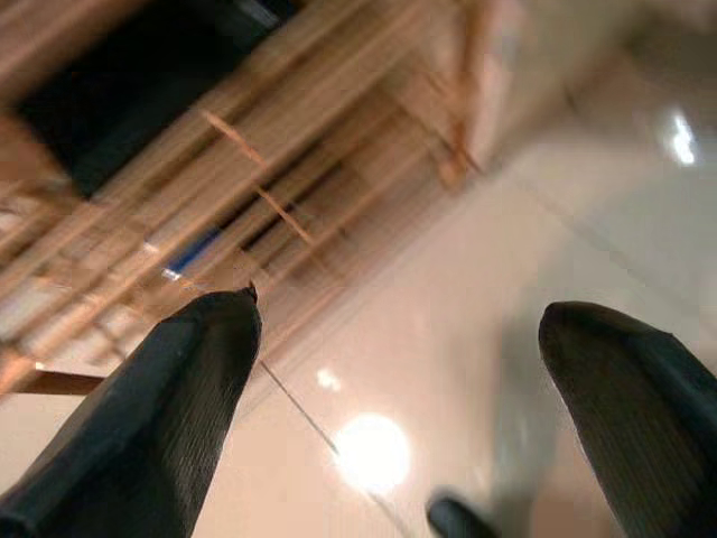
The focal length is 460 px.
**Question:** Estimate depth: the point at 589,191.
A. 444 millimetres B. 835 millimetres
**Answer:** B. 835 millimetres

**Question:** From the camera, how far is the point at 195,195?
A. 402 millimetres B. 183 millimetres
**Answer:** A. 402 millimetres

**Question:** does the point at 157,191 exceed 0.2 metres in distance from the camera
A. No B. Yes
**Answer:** B. Yes

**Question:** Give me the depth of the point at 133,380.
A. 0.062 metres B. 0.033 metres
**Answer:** A. 0.062 metres

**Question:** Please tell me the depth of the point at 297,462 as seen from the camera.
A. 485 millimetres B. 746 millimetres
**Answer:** B. 746 millimetres

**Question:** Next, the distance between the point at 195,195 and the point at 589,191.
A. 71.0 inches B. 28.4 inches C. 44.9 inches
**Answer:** B. 28.4 inches

